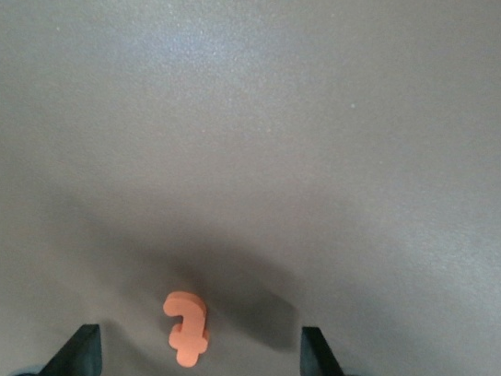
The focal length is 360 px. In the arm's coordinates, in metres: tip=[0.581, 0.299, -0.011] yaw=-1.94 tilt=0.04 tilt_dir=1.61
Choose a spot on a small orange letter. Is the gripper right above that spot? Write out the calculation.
Small orange letter: pixel (190, 336)
Spot straight below the gripper: (204, 336)
Gap right in the image ≈ -0.005 m
Gap up in the image ≈ 0.007 m
Image right, in the arm's axes = (cos(yaw), sin(yaw)) = (cos(-1.94), sin(-1.94)) = (-0.361, -0.933)
Image up, in the arm's axes = (-sin(yaw), cos(yaw)) = (0.933, -0.361)
Move = gap right · image right + gap up · image up = -0.005 · (-0.361, -0.933) + 0.007 · (0.933, -0.361) = (0.008, 0.002) m
New position = tip + move = (0.581, 0.299) + (0.008, 0.002) = (0.589, 0.301) m
Length of the move = √(0.008² + 0.002²) = 0.008 m
Lined up (within 0.02 m)? 0.008 < 0.02, so yes
